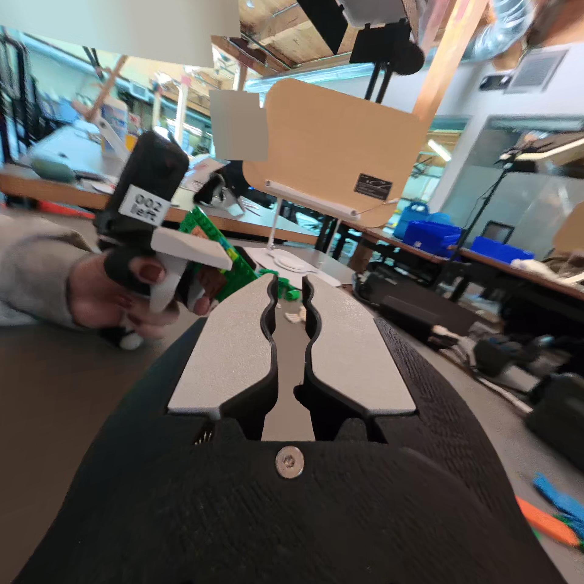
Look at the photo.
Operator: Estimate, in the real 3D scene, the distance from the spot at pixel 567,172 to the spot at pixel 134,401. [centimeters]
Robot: 415.2 centimeters
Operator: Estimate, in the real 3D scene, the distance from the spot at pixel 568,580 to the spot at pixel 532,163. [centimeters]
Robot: 166.0 centimeters
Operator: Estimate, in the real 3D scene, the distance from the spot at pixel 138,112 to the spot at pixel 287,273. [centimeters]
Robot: 639.1 centimeters
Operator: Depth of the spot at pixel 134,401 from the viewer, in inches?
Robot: 2.6 inches
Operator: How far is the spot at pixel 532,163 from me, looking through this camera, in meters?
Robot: 1.206 meters
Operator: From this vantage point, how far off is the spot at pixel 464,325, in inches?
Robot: 19.3 inches
